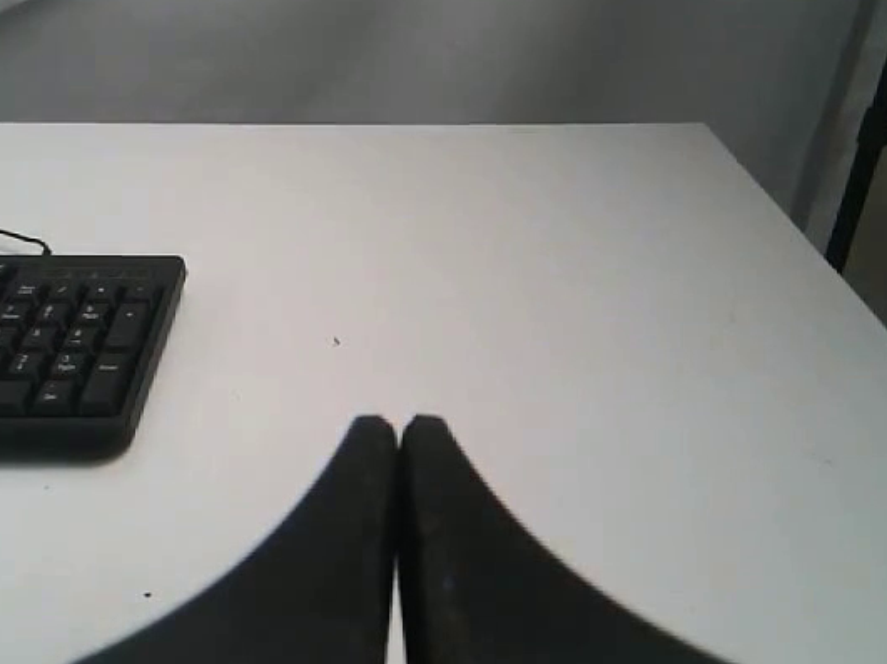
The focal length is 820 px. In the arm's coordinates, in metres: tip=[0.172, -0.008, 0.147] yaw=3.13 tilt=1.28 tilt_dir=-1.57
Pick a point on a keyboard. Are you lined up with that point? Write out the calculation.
Keyboard: pixel (5, 349)
Spot straight below the gripper: below the picture
Error right in the picture ≈ -0.179 m
Error up in the picture ≈ 0.217 m
Picture right, in the arm's axes = (cos(yaw), sin(yaw)) = (cos(3.13), sin(3.13)) = (-1.000, 0.012)
Picture up, in the arm's axes = (-sin(yaw), cos(yaw)) = (-0.012, -1.000)
Move = error right · picture right + error up · picture up = -0.179 · (-1.000, 0.012) + 0.217 · (-0.012, -1.000) = (0.176, -0.219) m
New position = tip + move = (0.172, -0.008) + (0.176, -0.219) = (0.348, -0.227) m
Length of the move = √(0.176² + (-0.219)²) = 0.281 m
Lined up (within 0.02 m)? 0.281 ≥ 0.02, so no
